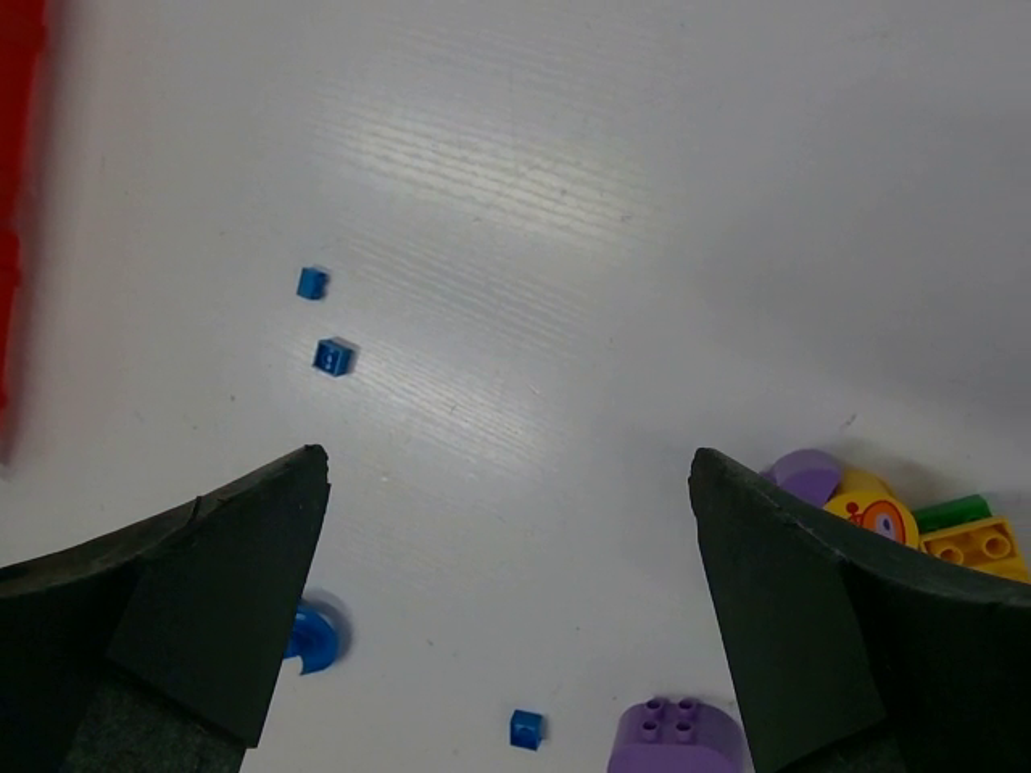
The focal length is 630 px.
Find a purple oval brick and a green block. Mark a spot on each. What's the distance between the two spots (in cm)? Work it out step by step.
Purple oval brick: pixel (807, 474), depth: about 25.6 cm
Green block: pixel (972, 508), depth: about 25.8 cm
Gap in the image plane: about 7.1 cm
Depth gap = 25.8 - 25.6 = 0.2 cm
Straight-line distance = sqrt(gap in the image plane^2 + depth gap^2) = sqrt(7.1^2 + 0.2^2) = 7.1 cm
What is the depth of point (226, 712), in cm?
10.2
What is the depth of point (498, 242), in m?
0.312
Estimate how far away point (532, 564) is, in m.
0.332
